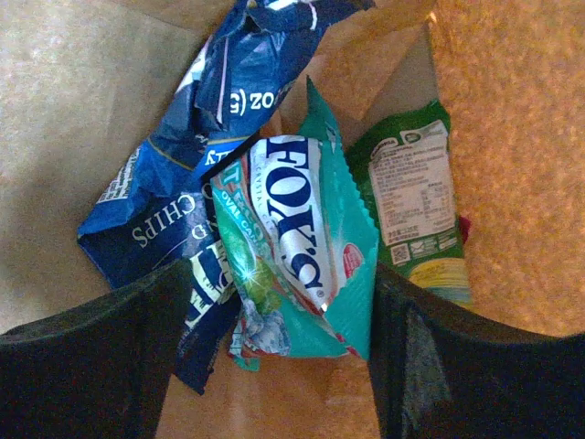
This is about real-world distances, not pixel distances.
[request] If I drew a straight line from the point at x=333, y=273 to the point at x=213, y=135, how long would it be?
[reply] I'd say 75 mm.
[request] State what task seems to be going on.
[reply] The gripper seems to be picking up or putting down a food packet among other wrappers.
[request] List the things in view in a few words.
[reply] blue chips bag, teal packet, green packet, brown paper, dark gripper fingers
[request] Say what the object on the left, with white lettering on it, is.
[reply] It is a crumpled dark blue chips bag.
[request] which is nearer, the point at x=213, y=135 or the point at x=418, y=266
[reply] The point at x=213, y=135, it seems.
